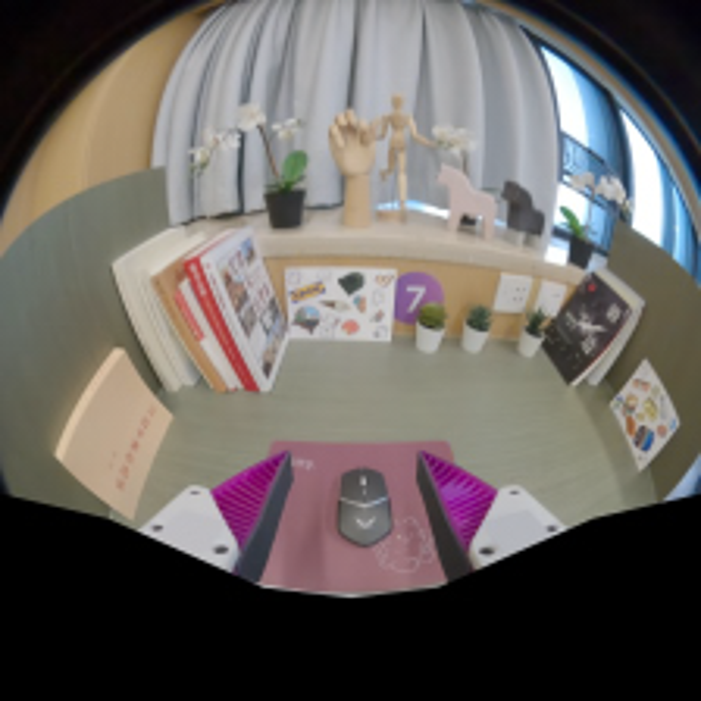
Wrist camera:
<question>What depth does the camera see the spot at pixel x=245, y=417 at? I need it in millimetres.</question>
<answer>around 408 millimetres</answer>
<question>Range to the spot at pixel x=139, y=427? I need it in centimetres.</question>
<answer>around 31.3 centimetres</answer>
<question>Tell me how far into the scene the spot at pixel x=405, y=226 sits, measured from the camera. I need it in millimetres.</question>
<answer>around 541 millimetres</answer>
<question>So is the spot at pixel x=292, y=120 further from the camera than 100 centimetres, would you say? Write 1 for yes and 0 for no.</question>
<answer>0</answer>
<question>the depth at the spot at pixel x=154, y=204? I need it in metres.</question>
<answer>around 0.349 metres</answer>
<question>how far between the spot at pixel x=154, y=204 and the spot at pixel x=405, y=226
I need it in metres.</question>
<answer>around 0.517 metres</answer>
